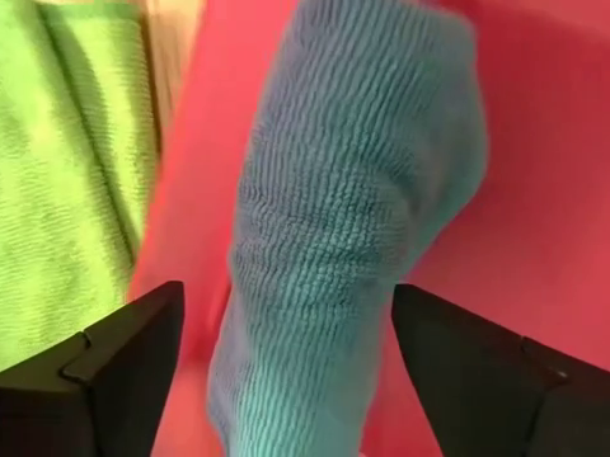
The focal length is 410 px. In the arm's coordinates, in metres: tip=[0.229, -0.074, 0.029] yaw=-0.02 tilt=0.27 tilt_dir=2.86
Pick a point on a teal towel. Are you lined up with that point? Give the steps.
Teal towel: pixel (346, 216)
Going straight down, the gripper lands at: (298, 304)
Offset right in the picture: about 0.011 m
Offset up in the picture: about 0.026 m
Picture right, in the arm's axes = (cos(yaw), sin(yaw)) = (cos(-0.02), sin(-0.02)) = (1.000, -0.020)
Picture up, in the arm's axes = (-sin(yaw), cos(yaw)) = (0.020, 1.000)
Move = offset right * picture right + offset up * picture up = 0.011 * (1.000, -0.020) + 0.026 * (0.020, 1.000) = (0.012, 0.026) m
New position = tip + move = (0.229, -0.074) + (0.012, 0.026) = (0.241, -0.048) m
Distance to move = sqrt(0.012^2 + 0.026^2) = 0.029 m
Lined up (within 0.02 m)? 0.029 >= 0.02, so no
